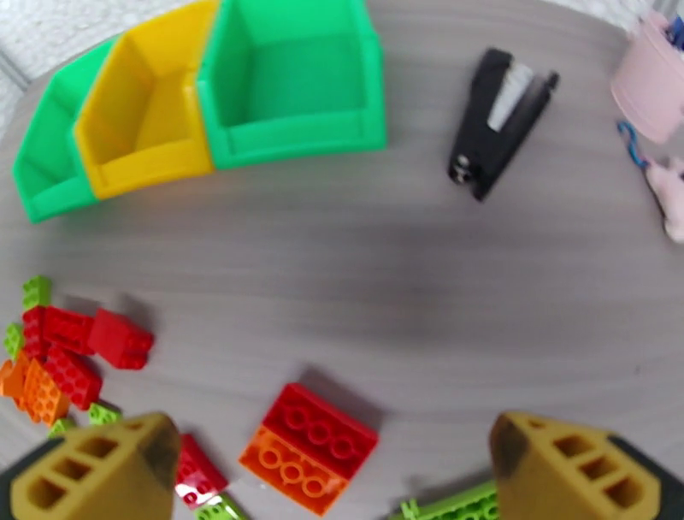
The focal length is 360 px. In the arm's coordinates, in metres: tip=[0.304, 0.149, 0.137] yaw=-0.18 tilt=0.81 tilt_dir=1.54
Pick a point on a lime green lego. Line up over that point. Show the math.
Lime green lego: at (475, 505)
Spot straight below the gripper: (374, 405)
Gap right in the image ≈ 0.064 m
Gap up in the image ≈ -0.070 m
Image right, in the arm's axes = (cos(yaw), sin(yaw)) = (cos(-0.18), sin(-0.18)) = (0.984, -0.179)
Image up, in the arm's axes = (-sin(yaw), cos(yaw)) = (0.179, 0.984)
Move = gap right × image right + gap up × image up = 0.064 × (0.984, -0.179) + (-0.070) × (0.179, 0.984) = (0.050, -0.080) m
Goal = tip + move = (0.304, 0.149) + (0.050, -0.080) = (0.354, 0.069) m
Length of the move = √(0.050² + (-0.080)²) = 0.094 m
Lined up before moving (within 0.02 m)? 0.094 ≥ 0.02, so no
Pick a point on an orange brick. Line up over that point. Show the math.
Orange brick: at (269, 457)
Spot straight below the gripper: (374, 405)
Gap right in the image ≈ -0.062 m
Gap up in the image ≈ -0.034 m
Image right, in the arm's axes = (cos(yaw), sin(yaw)) = (cos(-0.18), sin(-0.18)) = (0.984, -0.179)
Image up, in the arm's axes = (-sin(yaw), cos(yaw)) = (0.179, 0.984)
Move = gap right × image right + gap up × image up = -0.062 × (0.984, -0.179) + (-0.034) × (0.179, 0.984) = (-0.067, -0.022) m
Goal = tip + move = (0.304, 0.149) + (-0.067, -0.022) = (0.237, 0.127) m
Length of the move = √((-0.067)² + (-0.022)²) = 0.071 m
Lined up before moving (within 0.02 m)? 0.071 ≥ 0.02, so no
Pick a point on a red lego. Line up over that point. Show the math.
Red lego: at (117, 339)
Spot straight below the gripper: (374, 405)
Gap right in the image ≈ -0.175 m
Gap up in the image ≈ 0.033 m
Image right, in the arm's axes = (cos(yaw), sin(yaw)) = (cos(-0.18), sin(-0.18)) = (0.984, -0.179)
Image up, in the arm's axes = (-sin(yaw), cos(yaw)) = (0.179, 0.984)
Move = gap right × image right + gap up × image up = -0.175 × (0.984, -0.179) + 0.033 × (0.179, 0.984) = (-0.166, 0.064) m
Goal = tip + move = (0.304, 0.149) + (-0.166, 0.064) = (0.138, 0.213) m
Length of the move = √((-0.166)² + 0.064²) = 0.178 m
Lined up before moving (within 0.02 m)? 0.178 ≥ 0.02, so no
